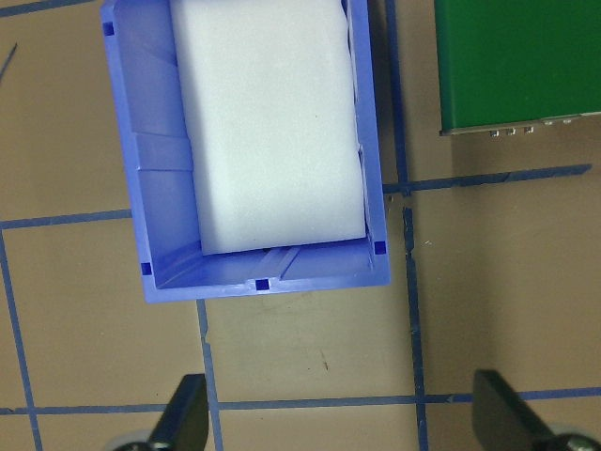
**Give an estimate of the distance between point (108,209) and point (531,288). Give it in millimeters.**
About 474 millimeters, straight-line.

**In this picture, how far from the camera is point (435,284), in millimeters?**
I'd say 466 millimeters.

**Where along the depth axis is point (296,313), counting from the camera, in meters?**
0.492 meters, roughly.

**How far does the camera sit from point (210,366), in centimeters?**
51.6 centimeters, roughly.

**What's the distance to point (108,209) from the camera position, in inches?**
Around 19.9 inches.

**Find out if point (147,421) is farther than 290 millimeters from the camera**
yes

